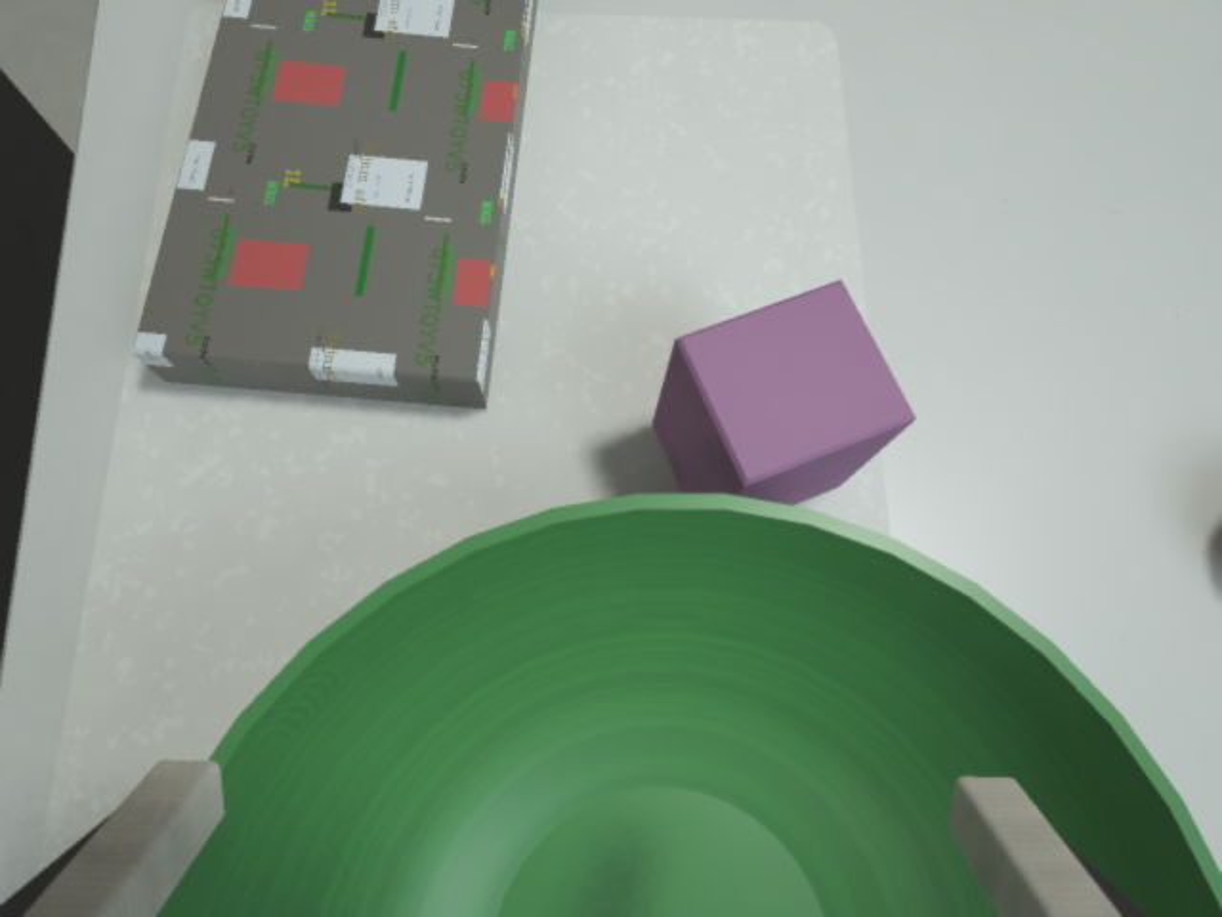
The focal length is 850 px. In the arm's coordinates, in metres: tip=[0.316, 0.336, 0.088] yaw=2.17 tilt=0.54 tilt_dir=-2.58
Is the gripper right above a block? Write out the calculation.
Block: pixel (779, 400)
Going straight down, the gripper lands at: (579, 761)
Error right in the picture ≈ 0.039 m
Error up in the picture ≈ 0.074 m
Picture right, in the arm's axes = (cos(yaw), sin(yaw)) = (cos(2.17), sin(2.17)) = (-0.564, 0.826)
Picture up, in the arm's axes = (-sin(yaw), cos(yaw)) = (-0.826, -0.564)
Move = error right × picture right + error up × picture up = 0.039 × (-0.564, 0.826) + 0.074 × (-0.826, -0.564) = (-0.083, -0.010) m
Target = tip + move = (0.316, 0.336) + (-0.083, -0.010) = (0.233, 0.326) m
Length of the move = √((-0.083)² + (-0.010)²) = 0.084 m
Lined up (within 0.02 m)? 0.084 ≥ 0.02, so no
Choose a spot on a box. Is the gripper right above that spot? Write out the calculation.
Box: pixel (346, 201)
Going straight down, the gripper lands at: (579, 761)
Error right in the picture ≈ -0.067 m
Error up in the picture ≈ 0.141 m
Picture right, in the arm's axes = (cos(yaw), sin(yaw)) = (cos(2.17), sin(2.17)) = (-0.564, 0.826)
Picture up, in the arm's axes = (-sin(yaw), cos(yaw)) = (-0.826, -0.564)
Move = error right × picture right + error up × picture up = -0.067 × (-0.564, 0.826) + 0.141 × (-0.826, -0.564) = (-0.079, -0.135) m
Target = tip + move = (0.316, 0.336) + (-0.079, -0.135) = (0.237, 0.201) m
Length of the move = √((-0.079)² + (-0.135)²) = 0.156 m
Lined up (within 0.02 m)? 0.156 ≥ 0.02, so no
